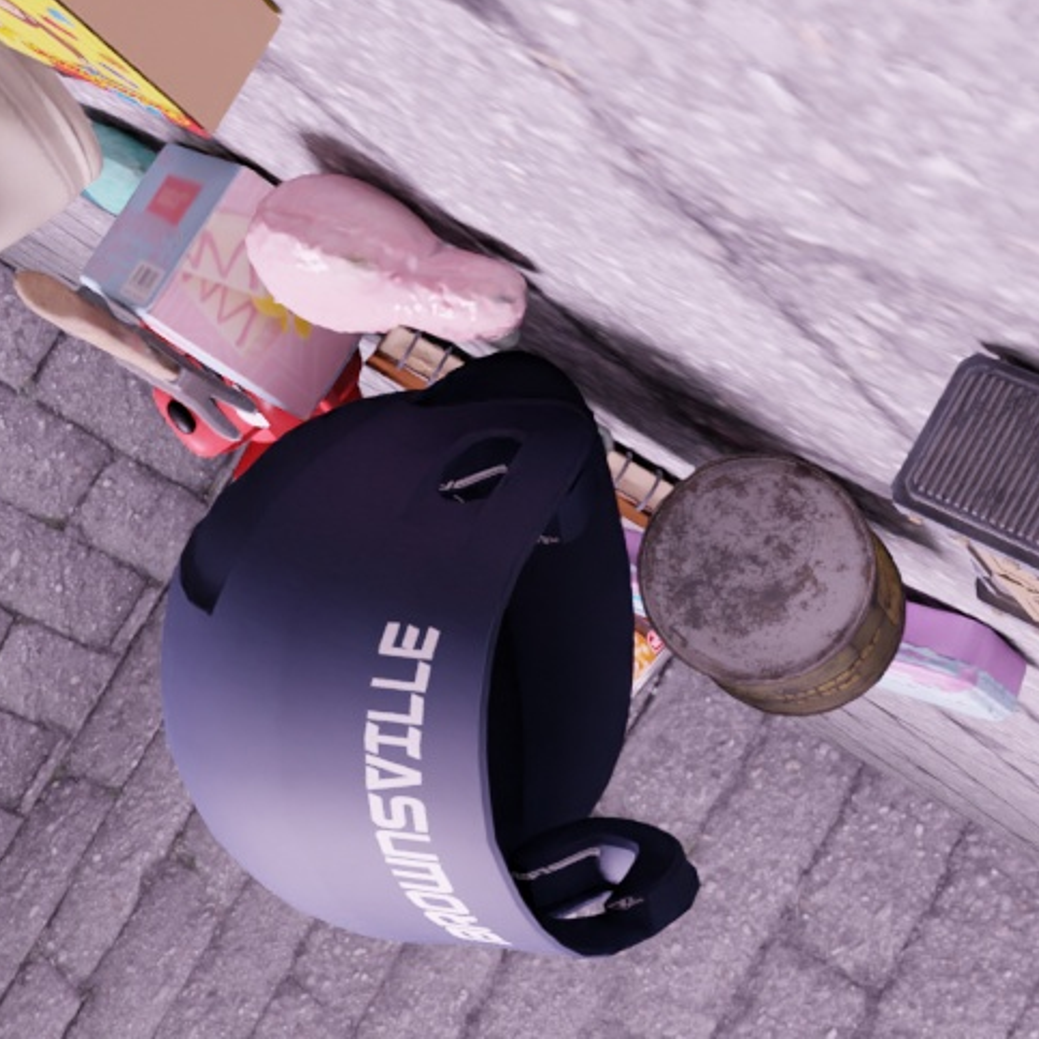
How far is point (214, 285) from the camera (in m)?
0.842
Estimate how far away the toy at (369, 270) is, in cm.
72.4
